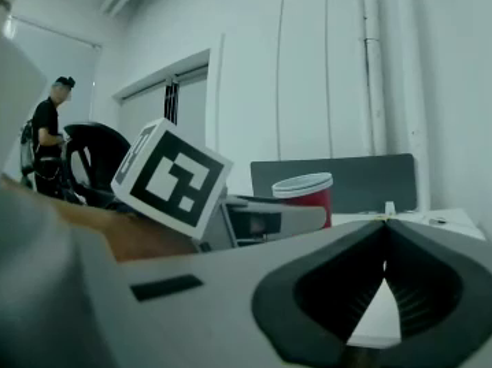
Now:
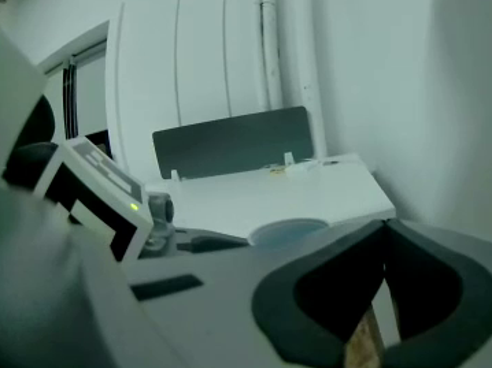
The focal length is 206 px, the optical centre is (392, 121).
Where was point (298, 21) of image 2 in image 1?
[405, 60]
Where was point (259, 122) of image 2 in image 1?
[361, 165]
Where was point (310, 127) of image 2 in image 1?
[416, 177]
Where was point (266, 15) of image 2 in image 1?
[370, 52]
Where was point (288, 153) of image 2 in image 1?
[390, 203]
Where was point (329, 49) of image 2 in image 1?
[437, 90]
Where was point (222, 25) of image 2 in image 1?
[325, 61]
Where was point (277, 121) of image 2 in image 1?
[380, 166]
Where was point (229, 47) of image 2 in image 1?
[332, 84]
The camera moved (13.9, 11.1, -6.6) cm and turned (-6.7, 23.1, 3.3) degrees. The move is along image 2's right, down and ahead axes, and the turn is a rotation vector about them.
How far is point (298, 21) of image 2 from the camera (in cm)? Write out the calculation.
In image 1: (405, 60)
Lens distortion: too large to triangulate
Estimated depth: about 89.1 cm
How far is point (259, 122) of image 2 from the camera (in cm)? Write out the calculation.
In image 1: (361, 165)
Lens distortion: too large to triangulate
Estimated depth: about 81.4 cm
